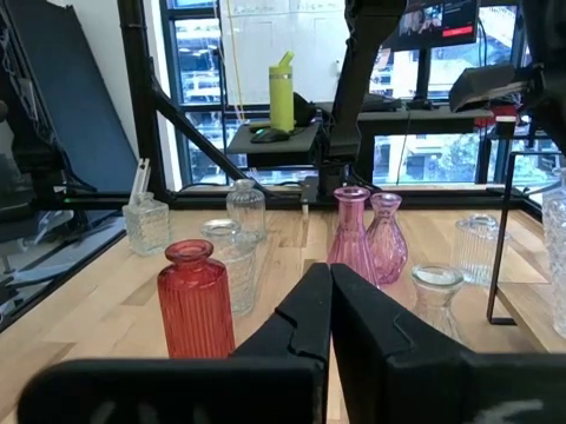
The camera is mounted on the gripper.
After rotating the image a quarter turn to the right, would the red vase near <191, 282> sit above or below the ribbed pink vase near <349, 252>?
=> Above.
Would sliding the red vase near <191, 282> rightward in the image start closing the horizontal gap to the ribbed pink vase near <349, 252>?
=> Yes.
